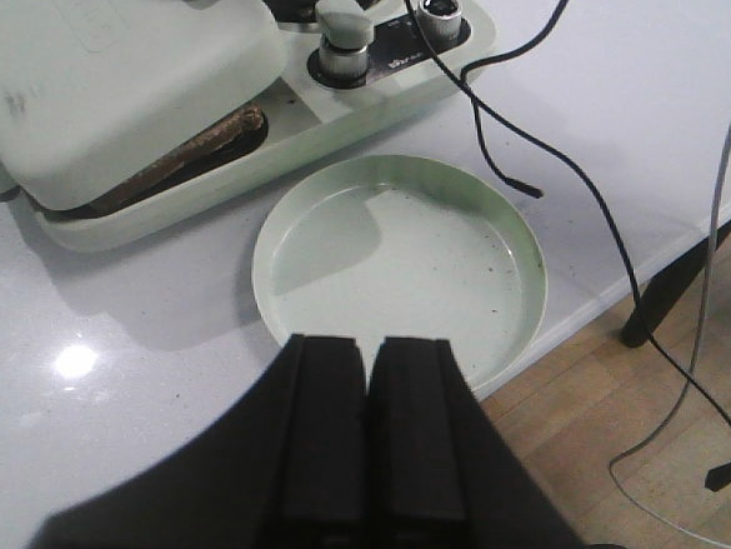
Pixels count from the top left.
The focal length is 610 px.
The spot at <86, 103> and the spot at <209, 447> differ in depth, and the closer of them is the spot at <209, 447>.
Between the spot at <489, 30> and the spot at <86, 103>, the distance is 29.3 cm.
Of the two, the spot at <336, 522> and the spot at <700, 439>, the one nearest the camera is the spot at <336, 522>.
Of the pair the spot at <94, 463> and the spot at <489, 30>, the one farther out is the spot at <489, 30>.
